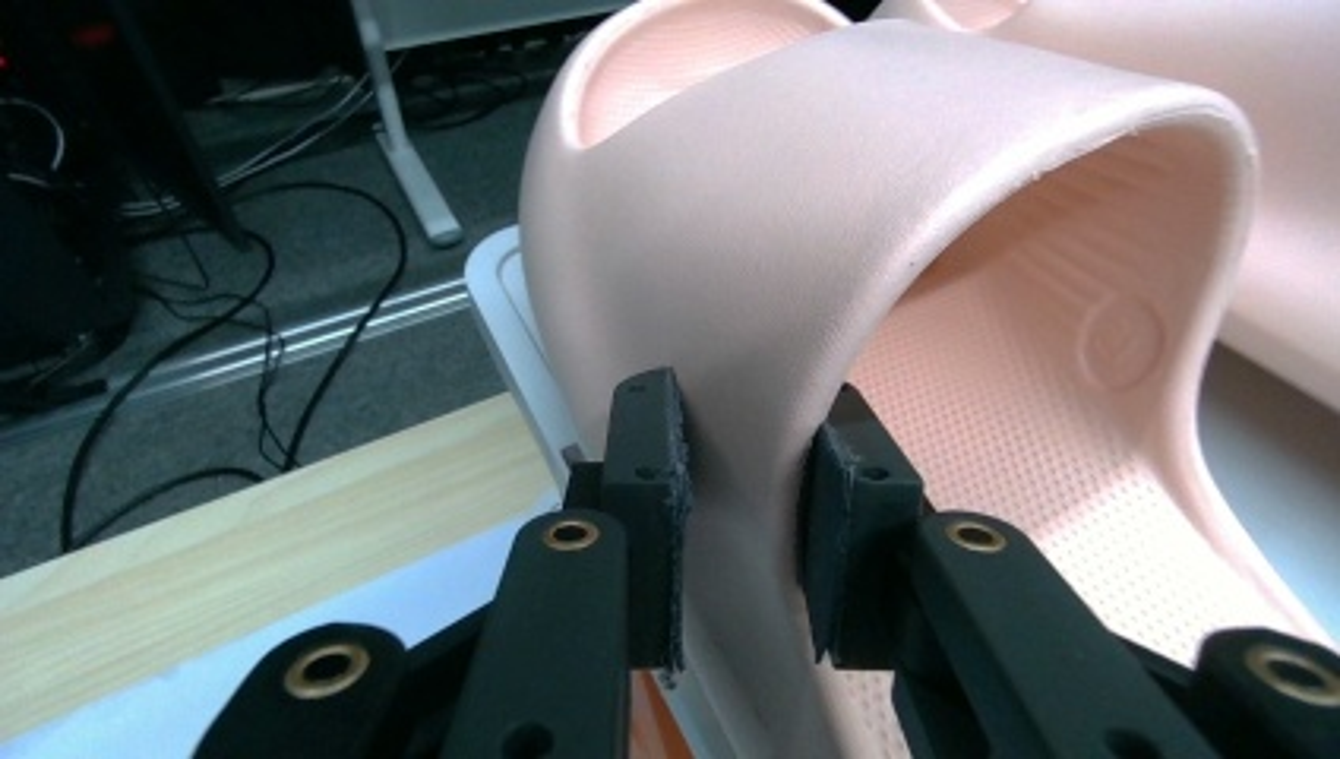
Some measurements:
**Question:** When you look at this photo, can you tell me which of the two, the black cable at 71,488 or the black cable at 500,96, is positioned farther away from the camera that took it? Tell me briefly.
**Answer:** It's the black cable at 500,96.

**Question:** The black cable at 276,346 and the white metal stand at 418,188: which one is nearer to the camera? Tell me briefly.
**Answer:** The black cable is the nearer one.

